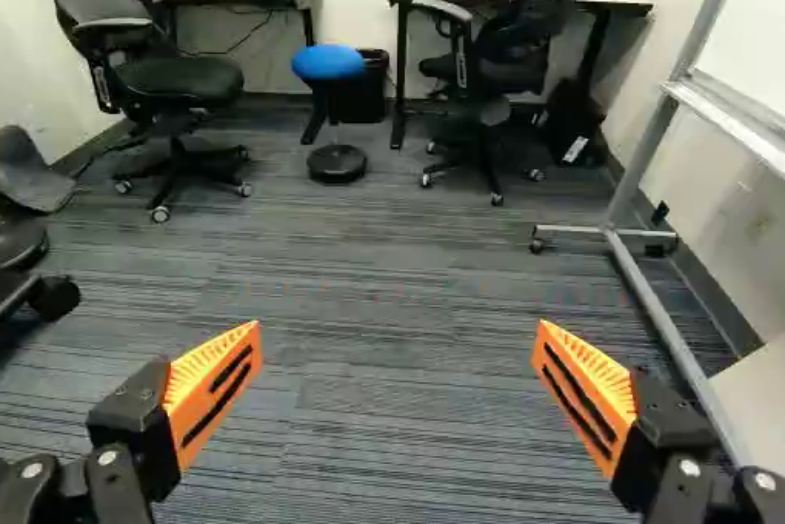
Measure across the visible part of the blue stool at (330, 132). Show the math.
Real size ≈ 61.2 cm
Opposite edges: (327, 45), (332, 182)
Apparent size = √((332 − 327)² + (182 − 45)²) = 137 px
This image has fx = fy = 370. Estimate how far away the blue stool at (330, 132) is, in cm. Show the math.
Depth = focal length × real size ÷ apparent size = 370 × 61.2 ÷ 137 = 165.3 cm
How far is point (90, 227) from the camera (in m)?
1.617
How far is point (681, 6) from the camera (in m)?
1.512
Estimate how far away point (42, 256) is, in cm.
146.1
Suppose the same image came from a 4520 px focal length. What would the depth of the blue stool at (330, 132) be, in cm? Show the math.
Depth = focal length × real size ÷ apparent size = 4520 × 61.2 ÷ 137 = 2019.2 cm
